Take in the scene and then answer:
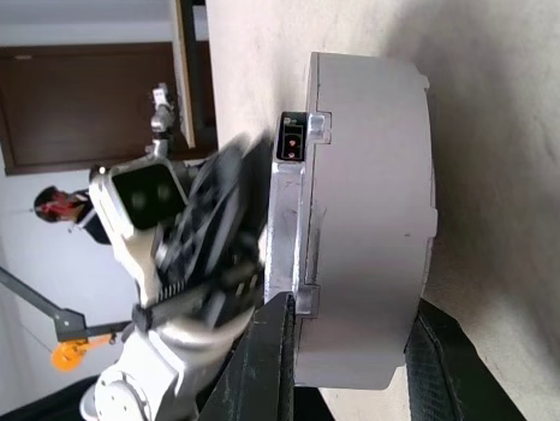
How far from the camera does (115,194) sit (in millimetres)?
271

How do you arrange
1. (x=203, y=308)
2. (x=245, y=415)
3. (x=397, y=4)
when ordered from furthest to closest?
(x=203, y=308), (x=397, y=4), (x=245, y=415)

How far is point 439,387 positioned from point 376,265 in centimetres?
2.2

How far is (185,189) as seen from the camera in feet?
0.97

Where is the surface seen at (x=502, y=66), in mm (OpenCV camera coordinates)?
(46, -29, 98)

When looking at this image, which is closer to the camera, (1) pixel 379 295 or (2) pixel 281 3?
(1) pixel 379 295

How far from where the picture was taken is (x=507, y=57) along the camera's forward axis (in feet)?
0.31

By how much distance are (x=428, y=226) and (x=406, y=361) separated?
29 millimetres

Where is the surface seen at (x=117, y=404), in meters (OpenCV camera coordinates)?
(-0.100, 0.119, 0.284)

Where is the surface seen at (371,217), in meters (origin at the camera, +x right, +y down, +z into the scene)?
(0.016, 0.001, 0.082)

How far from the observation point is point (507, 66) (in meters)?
0.10

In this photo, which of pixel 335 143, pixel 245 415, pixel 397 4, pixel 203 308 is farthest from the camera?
pixel 203 308

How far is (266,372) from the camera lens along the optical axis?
71mm

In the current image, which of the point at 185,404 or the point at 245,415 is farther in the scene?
the point at 185,404

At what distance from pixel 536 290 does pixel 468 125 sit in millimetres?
40

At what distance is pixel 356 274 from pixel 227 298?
161 mm

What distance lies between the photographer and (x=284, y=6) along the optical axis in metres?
0.24

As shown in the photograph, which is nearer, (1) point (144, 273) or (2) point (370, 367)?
(2) point (370, 367)

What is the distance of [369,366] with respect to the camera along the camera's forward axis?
94mm

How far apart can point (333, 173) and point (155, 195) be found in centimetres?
21.4

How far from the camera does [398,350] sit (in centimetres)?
9.0

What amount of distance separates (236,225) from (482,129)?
0.13 meters

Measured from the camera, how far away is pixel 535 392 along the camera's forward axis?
0.326 feet
